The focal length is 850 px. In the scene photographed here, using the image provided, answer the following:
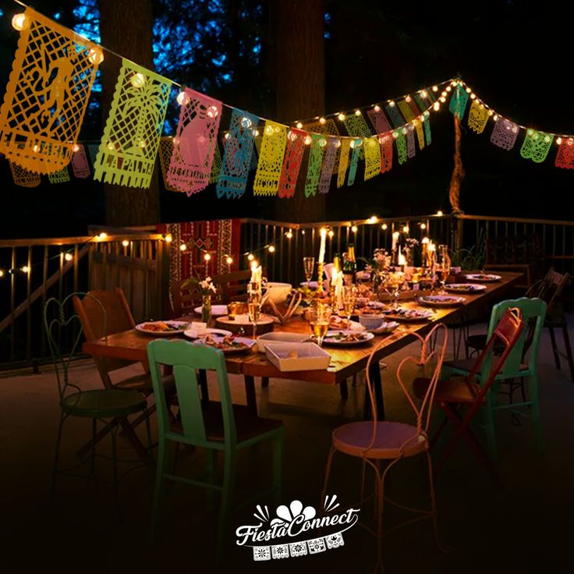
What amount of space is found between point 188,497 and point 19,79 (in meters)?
2.06

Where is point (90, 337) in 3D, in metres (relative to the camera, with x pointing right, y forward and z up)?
(-1.01, 4.34, -0.26)

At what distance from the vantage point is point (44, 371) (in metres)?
6.73

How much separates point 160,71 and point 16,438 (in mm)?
11280

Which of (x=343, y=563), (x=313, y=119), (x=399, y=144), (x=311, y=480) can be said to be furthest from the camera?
(x=399, y=144)

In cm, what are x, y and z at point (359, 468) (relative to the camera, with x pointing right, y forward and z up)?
(38, 447, -96)

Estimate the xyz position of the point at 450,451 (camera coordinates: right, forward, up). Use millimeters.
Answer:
(801, 4152, -805)

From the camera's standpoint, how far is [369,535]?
3.63 meters

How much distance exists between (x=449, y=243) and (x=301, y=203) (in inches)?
76.7

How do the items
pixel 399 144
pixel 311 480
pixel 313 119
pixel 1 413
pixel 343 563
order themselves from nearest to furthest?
pixel 343 563 < pixel 311 480 < pixel 1 413 < pixel 313 119 < pixel 399 144

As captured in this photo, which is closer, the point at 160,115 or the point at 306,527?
the point at 306,527

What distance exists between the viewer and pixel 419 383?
4438 mm

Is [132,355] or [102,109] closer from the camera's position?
[132,355]

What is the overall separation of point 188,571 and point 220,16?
13016 millimetres

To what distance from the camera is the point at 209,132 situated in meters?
5.34

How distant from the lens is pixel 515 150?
15000 millimetres

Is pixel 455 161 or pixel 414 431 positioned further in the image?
pixel 455 161

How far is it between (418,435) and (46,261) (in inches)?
161

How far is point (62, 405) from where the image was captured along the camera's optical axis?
4.02 m

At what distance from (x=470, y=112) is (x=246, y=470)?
6596 mm

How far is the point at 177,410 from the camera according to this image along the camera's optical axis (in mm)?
5629

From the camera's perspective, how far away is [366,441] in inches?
138

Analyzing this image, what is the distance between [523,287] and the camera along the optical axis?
325 inches
